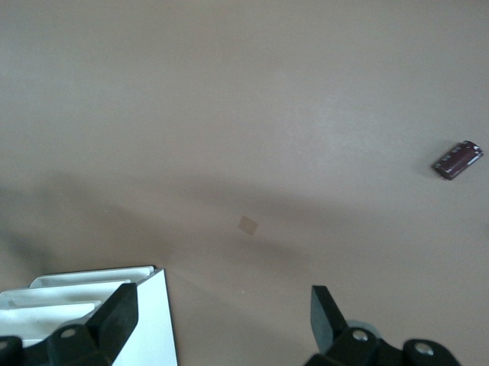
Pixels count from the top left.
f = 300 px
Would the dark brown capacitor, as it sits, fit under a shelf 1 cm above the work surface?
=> no
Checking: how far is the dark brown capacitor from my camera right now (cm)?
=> 39.3
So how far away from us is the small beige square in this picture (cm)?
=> 49.3
